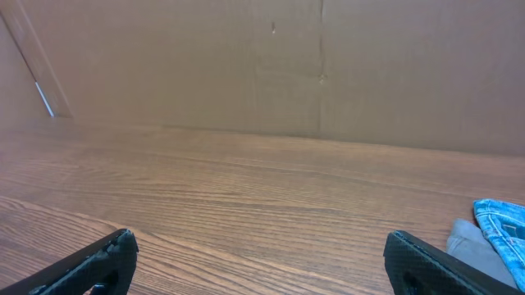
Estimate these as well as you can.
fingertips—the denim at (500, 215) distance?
Approximately 38.8 cm
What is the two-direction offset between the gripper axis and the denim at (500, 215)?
30.2 cm to the right; 14.6 cm down
